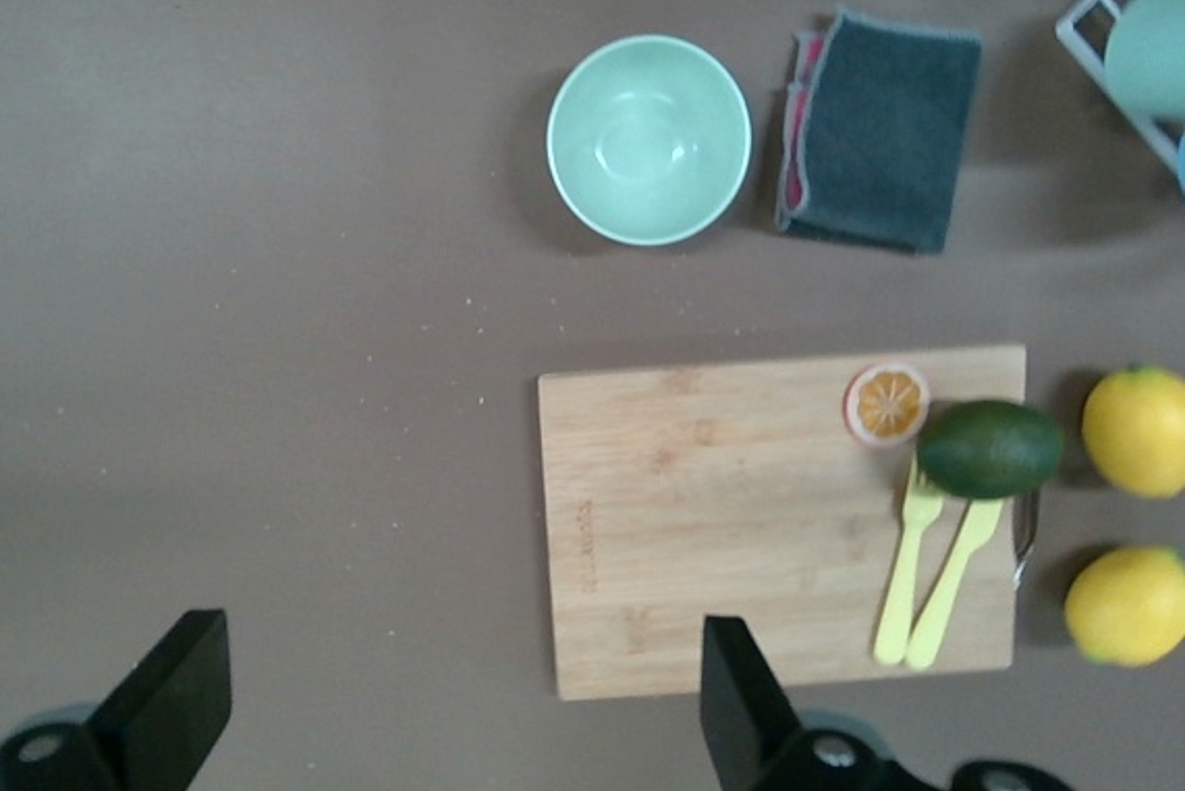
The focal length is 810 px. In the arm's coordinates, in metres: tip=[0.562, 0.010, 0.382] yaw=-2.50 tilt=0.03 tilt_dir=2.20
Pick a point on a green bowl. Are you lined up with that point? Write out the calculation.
Green bowl: pixel (648, 121)
Going straight down, the gripper lands at: (504, 348)
Offset right in the picture: about 0.093 m
Offset up in the picture: about 0.148 m
Picture right, in the arm's axes = (cos(yaw), sin(yaw)) = (cos(-2.50), sin(-2.50)) = (-0.801, -0.598)
Picture up, in the arm's axes = (-sin(yaw), cos(yaw)) = (0.598, -0.801)
Move = offset right * picture right + offset up * picture up = 0.093 * (-0.801, -0.598) + 0.148 * (0.598, -0.801) = (0.014, -0.174) m
New position = tip + move = (0.562, 0.010) + (0.014, -0.174) = (0.576, -0.164) m
Distance to move = sqrt(0.014^2 + (-0.174)^2) = 0.175 m
Lined up (within 0.02 m)? 0.175 >= 0.02, so no
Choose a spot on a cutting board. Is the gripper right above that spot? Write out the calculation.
Cutting board: pixel (712, 488)
Going straight down, the gripper lands at: (504, 348)
Offset right in the picture: about 0.142 m
Offset up in the picture: about -0.097 m
Picture right, in the arm's axes = (cos(yaw), sin(yaw)) = (cos(-2.50), sin(-2.50)) = (-0.801, -0.598)
Picture up, in the arm's axes = (-sin(yaw), cos(yaw)) = (0.598, -0.801)
Move = offset right * picture right + offset up * picture up = 0.142 * (-0.801, -0.598) + (-0.097) * (0.598, -0.801) = (-0.172, -0.007) m
New position = tip + move = (0.562, 0.010) + (-0.172, -0.007) = (0.390, 0.003) m
Distance to move = sqrt((-0.172)^2 + (-0.007)^2) = 0.172 m
Lined up (within 0.02 m)? 0.172 >= 0.02, so no
